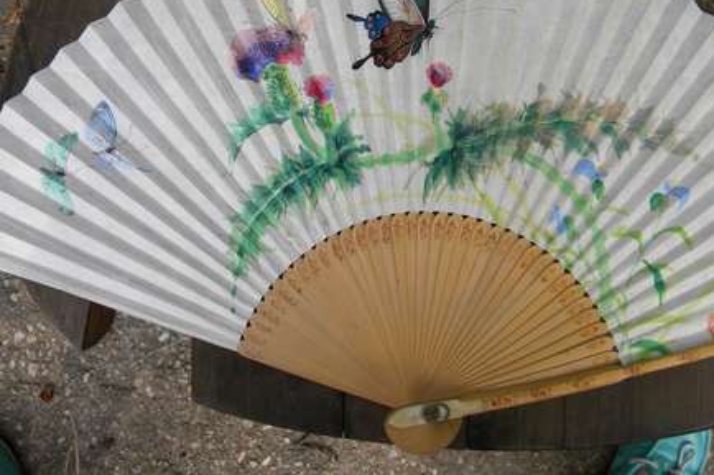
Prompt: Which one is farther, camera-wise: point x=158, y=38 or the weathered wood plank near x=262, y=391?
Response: The weathered wood plank near x=262, y=391.

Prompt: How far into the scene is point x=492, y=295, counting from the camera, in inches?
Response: 27.9 inches.

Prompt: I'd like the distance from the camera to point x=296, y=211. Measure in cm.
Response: 70.4 centimeters.

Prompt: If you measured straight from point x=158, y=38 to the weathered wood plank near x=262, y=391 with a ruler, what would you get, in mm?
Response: 240 millimeters.

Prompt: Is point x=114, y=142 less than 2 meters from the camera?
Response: Yes.

